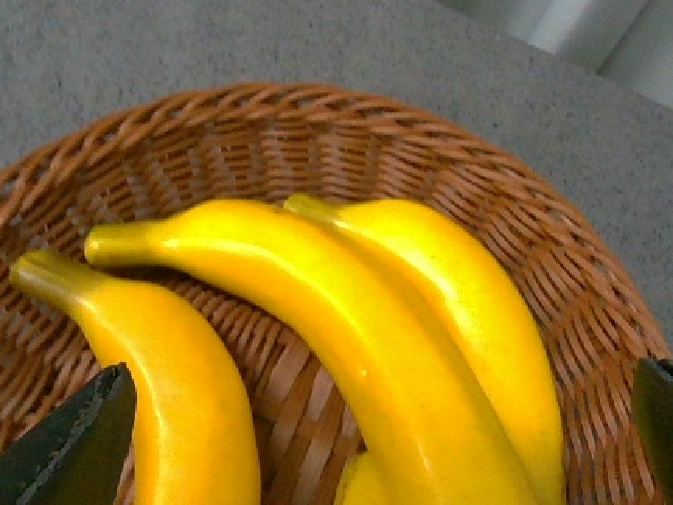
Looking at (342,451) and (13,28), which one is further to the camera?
(13,28)

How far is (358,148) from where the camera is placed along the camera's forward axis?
10.18 inches

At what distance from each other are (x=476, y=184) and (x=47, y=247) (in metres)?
0.165

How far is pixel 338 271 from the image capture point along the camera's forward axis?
21.7 cm

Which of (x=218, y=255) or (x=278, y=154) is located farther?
(x=278, y=154)

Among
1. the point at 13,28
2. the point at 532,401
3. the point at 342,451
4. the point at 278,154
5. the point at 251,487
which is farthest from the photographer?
the point at 13,28

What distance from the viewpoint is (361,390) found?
198 mm

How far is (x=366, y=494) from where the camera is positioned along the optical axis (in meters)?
0.197

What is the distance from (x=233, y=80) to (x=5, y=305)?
0.179m

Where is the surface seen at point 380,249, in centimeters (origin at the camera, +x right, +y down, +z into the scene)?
(1.7, -0.1, 24.5)

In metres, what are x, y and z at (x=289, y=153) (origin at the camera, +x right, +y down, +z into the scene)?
(-0.020, -0.042, 0.259)

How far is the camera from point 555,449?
0.682 ft

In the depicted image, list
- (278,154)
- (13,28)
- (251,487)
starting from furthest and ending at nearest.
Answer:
(13,28) → (278,154) → (251,487)

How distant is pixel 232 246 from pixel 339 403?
7.4 cm

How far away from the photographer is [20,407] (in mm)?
212

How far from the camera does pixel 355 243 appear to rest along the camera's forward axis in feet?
0.766

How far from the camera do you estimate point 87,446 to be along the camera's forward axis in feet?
0.274

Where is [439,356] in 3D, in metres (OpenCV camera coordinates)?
(0.032, 0.033, 0.199)

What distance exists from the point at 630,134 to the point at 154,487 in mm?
338

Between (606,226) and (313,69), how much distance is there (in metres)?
0.182

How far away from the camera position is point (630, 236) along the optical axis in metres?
0.332

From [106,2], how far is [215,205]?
7.47 inches
